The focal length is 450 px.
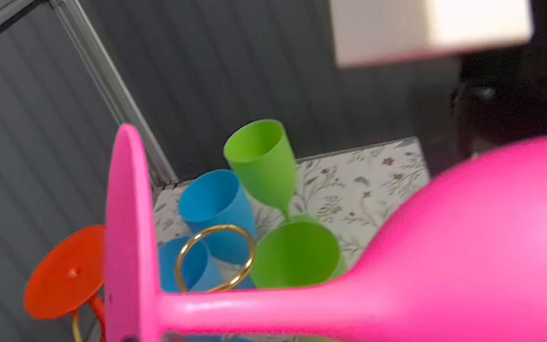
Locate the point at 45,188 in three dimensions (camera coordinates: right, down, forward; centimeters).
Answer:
(-36.0, 3.0, 65.8)

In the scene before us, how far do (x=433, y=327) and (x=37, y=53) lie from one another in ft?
2.415

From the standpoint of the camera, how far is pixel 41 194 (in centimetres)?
64.6

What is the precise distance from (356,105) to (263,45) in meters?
0.186

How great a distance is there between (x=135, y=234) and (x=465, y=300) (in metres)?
0.066

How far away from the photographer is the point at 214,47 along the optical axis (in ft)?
2.550

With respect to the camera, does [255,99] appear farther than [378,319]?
Yes

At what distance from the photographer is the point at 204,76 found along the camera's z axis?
81.5 centimetres

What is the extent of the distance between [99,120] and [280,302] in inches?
31.23

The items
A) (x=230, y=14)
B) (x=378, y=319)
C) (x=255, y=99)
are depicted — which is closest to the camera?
(x=378, y=319)

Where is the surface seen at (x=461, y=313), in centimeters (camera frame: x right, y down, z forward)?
(3.4, 2.5, 10.6)

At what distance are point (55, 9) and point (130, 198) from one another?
780 mm

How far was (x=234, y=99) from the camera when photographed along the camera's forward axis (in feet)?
2.760

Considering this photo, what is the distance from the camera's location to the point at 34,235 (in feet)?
2.053

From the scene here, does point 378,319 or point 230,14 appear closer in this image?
point 378,319

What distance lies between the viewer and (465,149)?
0.182 m

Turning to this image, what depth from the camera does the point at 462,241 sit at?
11.0 cm

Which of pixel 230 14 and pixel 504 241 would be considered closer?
pixel 504 241

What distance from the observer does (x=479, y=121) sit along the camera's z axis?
184 mm

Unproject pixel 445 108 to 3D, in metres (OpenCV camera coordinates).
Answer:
(0.058, -0.022, 0.183)

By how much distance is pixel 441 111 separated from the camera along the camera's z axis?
184 millimetres

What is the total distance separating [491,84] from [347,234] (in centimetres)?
50.1

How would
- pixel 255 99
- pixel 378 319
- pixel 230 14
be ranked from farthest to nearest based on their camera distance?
pixel 255 99, pixel 230 14, pixel 378 319
